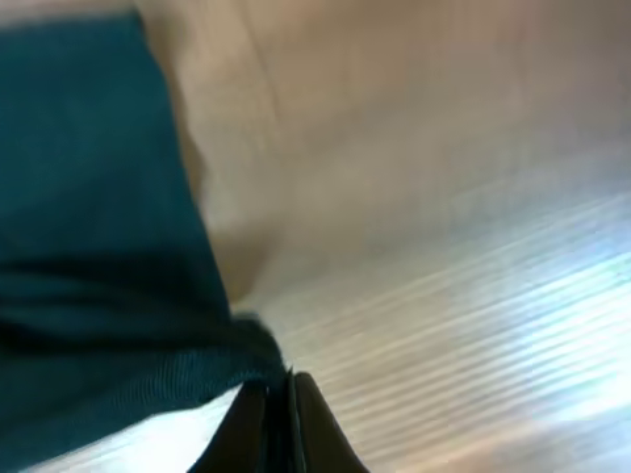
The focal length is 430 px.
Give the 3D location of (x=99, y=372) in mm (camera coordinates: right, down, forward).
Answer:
(-139, 88, 262)

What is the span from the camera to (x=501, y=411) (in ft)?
0.921

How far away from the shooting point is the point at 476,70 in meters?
0.256

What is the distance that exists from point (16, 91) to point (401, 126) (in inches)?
9.24

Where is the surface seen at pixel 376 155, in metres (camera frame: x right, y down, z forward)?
(0.036, -0.049, 0.260)

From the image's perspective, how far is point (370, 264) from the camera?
0.268 metres

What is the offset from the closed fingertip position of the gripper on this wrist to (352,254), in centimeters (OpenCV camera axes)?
(3.1, -2.4, 17.3)

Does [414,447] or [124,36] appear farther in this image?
[414,447]

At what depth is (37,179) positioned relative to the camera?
0.251 metres

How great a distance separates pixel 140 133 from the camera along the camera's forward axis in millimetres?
255

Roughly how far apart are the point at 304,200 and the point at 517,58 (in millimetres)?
147

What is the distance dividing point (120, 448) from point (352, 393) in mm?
163

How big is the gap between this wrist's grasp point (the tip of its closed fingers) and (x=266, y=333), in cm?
18.1

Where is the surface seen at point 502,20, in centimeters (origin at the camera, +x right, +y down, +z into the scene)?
(10.6, -12.4, 25.3)

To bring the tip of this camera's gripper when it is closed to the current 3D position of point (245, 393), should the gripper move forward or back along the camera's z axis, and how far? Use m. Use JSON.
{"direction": "back", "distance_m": 0.019}

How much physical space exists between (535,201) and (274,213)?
0.156 m

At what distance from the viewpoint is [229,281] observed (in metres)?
0.267

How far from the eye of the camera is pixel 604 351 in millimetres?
277

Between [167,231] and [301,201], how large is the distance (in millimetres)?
87

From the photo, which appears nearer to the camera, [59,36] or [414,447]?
[59,36]

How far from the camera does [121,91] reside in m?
0.250

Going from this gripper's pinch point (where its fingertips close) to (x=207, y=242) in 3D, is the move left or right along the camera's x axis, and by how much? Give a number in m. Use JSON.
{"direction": "left", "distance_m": 0.060}

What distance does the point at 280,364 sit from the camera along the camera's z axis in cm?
27.5

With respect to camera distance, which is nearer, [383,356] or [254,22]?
[254,22]

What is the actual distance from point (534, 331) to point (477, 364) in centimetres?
4.0
